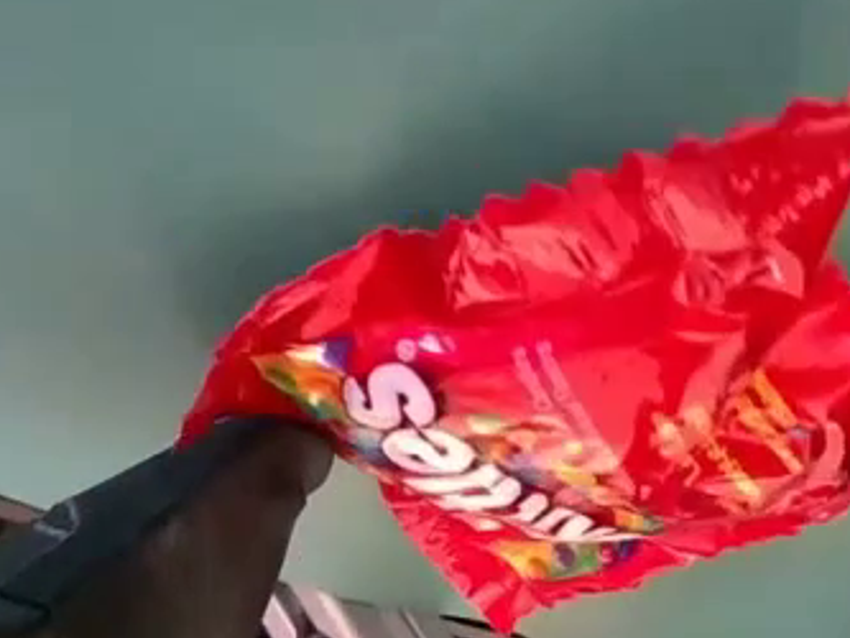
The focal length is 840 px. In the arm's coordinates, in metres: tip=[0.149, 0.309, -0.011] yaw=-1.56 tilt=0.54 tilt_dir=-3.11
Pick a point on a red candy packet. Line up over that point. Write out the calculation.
Red candy packet: pixel (573, 442)
Where the gripper would land: (599, 442)
Error right in the picture ≈ -0.005 m
Error up in the picture ≈ 0.019 m
Picture right, in the arm's axes = (cos(yaw), sin(yaw)) = (cos(-1.56), sin(-1.56)) = (0.011, -1.000)
Picture up, in the arm's axes = (-sin(yaw), cos(yaw)) = (1.000, 0.011)
Move = error right · picture right + error up · picture up = -0.005 · (0.011, -1.000) + 0.019 · (1.000, 0.011) = (0.019, 0.005) m
Target = tip + move = (0.149, 0.309) + (0.019, 0.005) = (0.168, 0.314) m
Length of the move = √(0.019² + 0.005²) = 0.01965 m
Lined up before the move (within 0.02 m)? 0.01965 < 0.02, so yes
